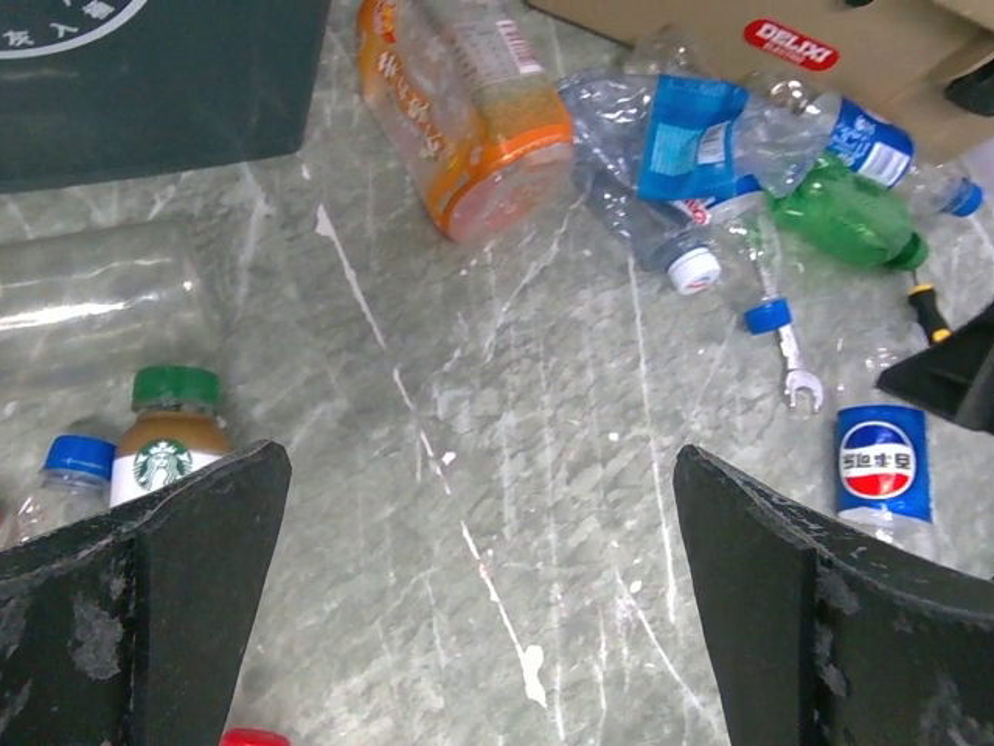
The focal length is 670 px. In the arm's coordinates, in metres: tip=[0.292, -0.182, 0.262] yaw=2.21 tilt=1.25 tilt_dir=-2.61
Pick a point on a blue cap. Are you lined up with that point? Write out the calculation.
Blue cap: at (79, 454)
Spot straight below the gripper: (349, 548)
Gap right in the picture ≈ -0.133 m
Gap up in the picture ≈ 0.034 m
Picture right, in the arm's axes = (cos(yaw), sin(yaw)) = (cos(2.21), sin(2.21)) = (-0.597, 0.803)
Picture up, in the arm's axes = (-sin(yaw), cos(yaw)) = (-0.803, -0.597)
Move = gap right · picture right + gap up · picture up = -0.133 · (-0.597, 0.803) + 0.034 · (-0.803, -0.597) = (0.052, -0.127) m
Goal = tip + move = (0.292, -0.182) + (0.052, -0.127) = (0.344, -0.309) m
Distance to move = √(0.052² + (-0.127)²) = 0.137 m
Lined up (within 0.02 m)? 0.137 ≥ 0.02, so no
